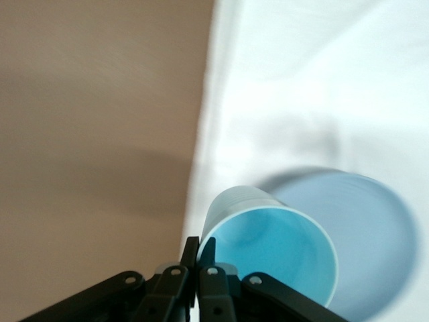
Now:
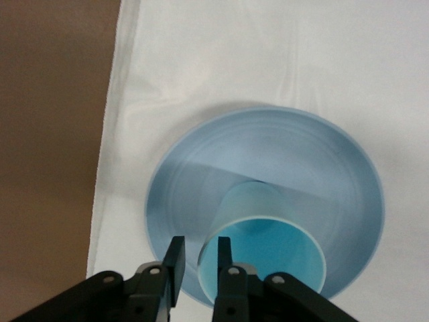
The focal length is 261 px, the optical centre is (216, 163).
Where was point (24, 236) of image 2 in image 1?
hidden
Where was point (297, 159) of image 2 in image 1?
[348, 207]
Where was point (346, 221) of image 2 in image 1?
[391, 248]
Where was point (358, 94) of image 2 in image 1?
[387, 154]
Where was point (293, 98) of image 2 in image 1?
[340, 162]
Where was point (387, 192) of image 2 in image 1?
[418, 221]
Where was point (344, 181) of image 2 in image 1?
[385, 218]
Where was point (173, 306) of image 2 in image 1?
on the gripper
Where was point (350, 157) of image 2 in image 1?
[387, 200]
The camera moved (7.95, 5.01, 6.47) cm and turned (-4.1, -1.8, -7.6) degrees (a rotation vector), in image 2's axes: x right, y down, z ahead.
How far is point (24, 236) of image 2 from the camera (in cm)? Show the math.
In image 1: hidden, so can't triangulate
Depth ≈ 26.0 cm
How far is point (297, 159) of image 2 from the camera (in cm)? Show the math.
In image 1: (348, 207)
Lens distortion: small
Without the rotation = (348, 207) rotated by (4.1, 1.8, 7.6) degrees = (351, 206)
Disparity in x = 351 − 297 = 54 px
Pixels from centre = 351 − 216 = 135 px
Depth = (focal length × move right − pixels from centre × move ahead) / disparity = (261 × 7.95 − 135 × 6.47) / 54 = (2074.95 − 873.45) / 54 = 1201.5 / 54 = 22.2 cm
